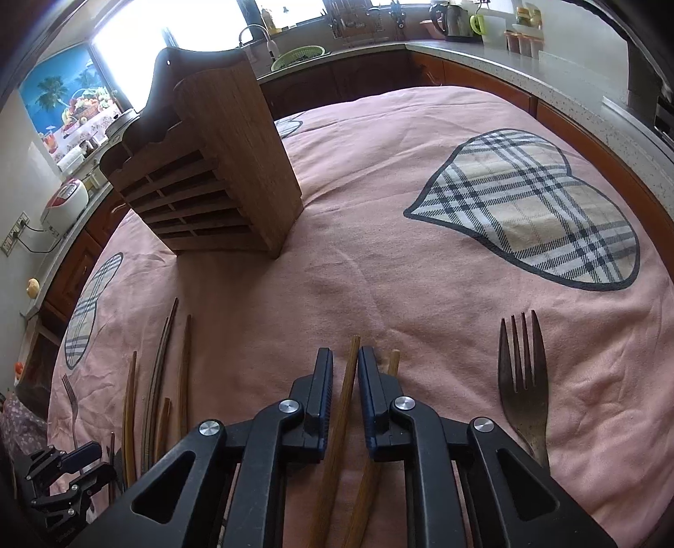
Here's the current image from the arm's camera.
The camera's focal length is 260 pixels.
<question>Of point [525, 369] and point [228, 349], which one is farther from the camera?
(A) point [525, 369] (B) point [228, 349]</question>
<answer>B</answer>
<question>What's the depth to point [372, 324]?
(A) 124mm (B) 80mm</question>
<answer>A</answer>
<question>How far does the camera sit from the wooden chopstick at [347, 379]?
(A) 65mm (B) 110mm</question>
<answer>B</answer>
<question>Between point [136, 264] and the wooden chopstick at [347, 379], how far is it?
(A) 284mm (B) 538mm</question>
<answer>A</answer>
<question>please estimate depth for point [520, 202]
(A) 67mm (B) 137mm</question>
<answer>B</answer>
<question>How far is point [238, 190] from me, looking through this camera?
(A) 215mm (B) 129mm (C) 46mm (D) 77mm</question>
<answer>B</answer>
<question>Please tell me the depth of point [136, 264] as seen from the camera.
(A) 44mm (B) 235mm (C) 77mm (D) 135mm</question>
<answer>B</answer>
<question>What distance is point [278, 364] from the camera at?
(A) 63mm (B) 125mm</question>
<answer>B</answer>
